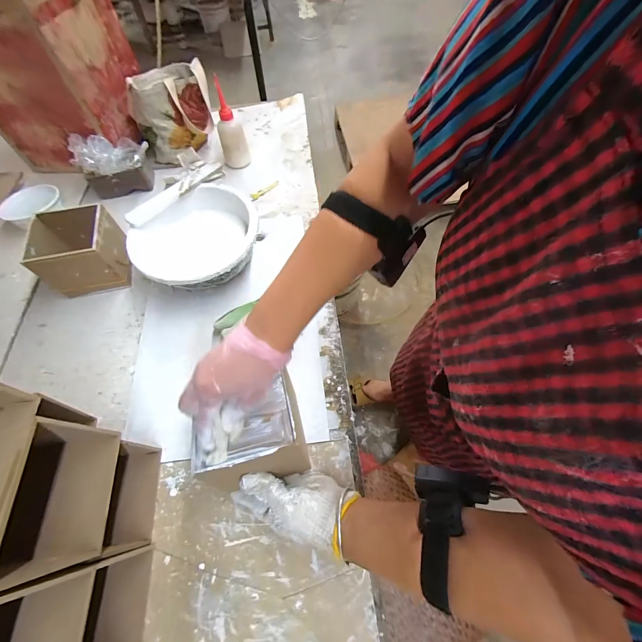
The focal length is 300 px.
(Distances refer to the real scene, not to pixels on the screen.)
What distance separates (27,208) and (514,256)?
86.0 cm

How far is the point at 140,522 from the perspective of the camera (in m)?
0.39

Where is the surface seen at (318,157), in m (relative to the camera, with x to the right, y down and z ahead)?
(-0.013, -0.943, 1.760)

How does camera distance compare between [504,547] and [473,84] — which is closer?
[473,84]

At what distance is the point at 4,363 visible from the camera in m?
0.51

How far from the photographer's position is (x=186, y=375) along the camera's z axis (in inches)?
19.24

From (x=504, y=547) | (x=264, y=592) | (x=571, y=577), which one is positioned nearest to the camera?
(x=571, y=577)

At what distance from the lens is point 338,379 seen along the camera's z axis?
0.48m

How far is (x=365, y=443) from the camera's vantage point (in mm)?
1071

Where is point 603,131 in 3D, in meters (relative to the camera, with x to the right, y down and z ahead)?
(0.117, -0.078, 0.126)

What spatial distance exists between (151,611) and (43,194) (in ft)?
2.55

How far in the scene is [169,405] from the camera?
18.33 inches

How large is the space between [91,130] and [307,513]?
0.86 meters

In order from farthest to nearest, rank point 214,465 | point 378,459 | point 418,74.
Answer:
point 418,74 → point 378,459 → point 214,465

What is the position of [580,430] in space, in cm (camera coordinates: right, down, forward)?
(11.7, 4.9, 13.7)

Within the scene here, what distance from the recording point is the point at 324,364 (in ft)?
1.62

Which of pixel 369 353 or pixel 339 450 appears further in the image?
pixel 369 353

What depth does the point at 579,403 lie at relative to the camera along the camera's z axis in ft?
0.46

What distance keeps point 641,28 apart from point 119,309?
664 mm

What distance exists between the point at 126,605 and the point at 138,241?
500mm

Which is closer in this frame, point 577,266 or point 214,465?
point 577,266

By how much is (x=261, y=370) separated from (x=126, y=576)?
12.72 inches

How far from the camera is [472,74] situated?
16.0 cm
